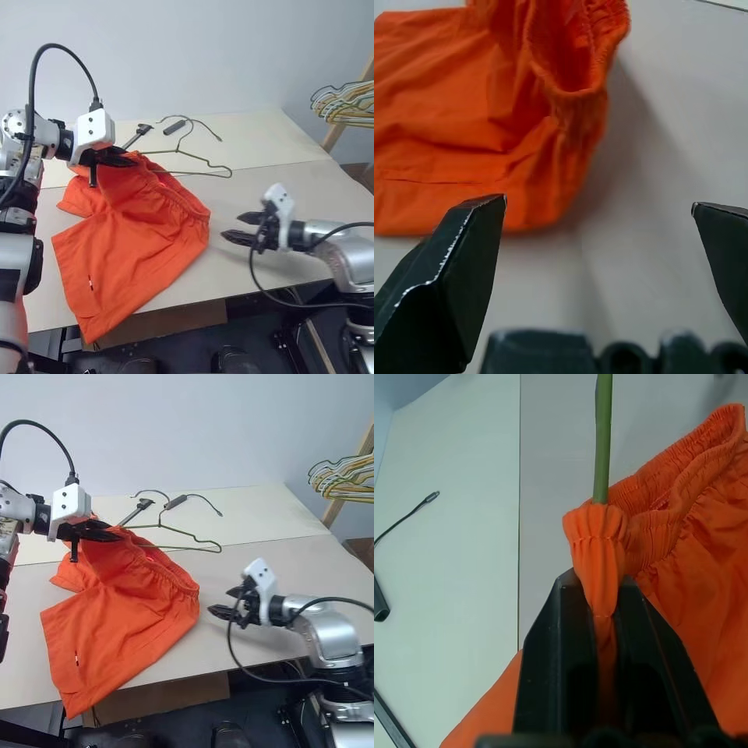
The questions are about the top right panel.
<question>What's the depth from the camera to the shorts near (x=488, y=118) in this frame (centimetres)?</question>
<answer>21.3 cm.</answer>
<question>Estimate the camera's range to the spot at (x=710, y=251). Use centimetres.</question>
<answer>8.8 cm.</answer>
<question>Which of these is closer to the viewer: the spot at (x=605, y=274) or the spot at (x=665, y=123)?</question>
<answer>The spot at (x=605, y=274).</answer>
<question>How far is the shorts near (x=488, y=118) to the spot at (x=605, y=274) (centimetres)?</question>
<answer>13.0 cm.</answer>
